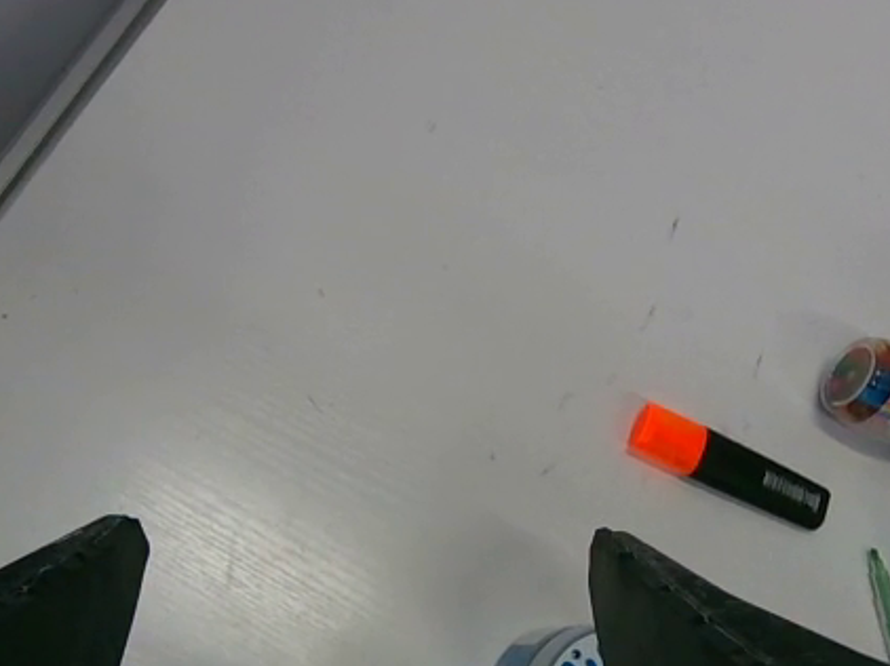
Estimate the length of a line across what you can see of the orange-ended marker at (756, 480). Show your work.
Real span ≈ 10.7 cm
Endpoints: (633, 424), (825, 511)
Apparent span = √((825 - 633)² + (511 - 424)²) = 211 px
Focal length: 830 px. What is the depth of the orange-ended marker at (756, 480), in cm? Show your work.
Distance = focal length · real span / apparent span = 830 · 10.7 / 211 = 42.1 cm
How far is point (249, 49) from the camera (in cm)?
43.2
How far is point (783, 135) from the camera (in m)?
0.472
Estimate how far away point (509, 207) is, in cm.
43.3
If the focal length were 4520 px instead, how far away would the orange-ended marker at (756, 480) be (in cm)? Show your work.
Distance = focal length · real span / apparent span = 4520 · 10.7 / 211 = 229.2 cm
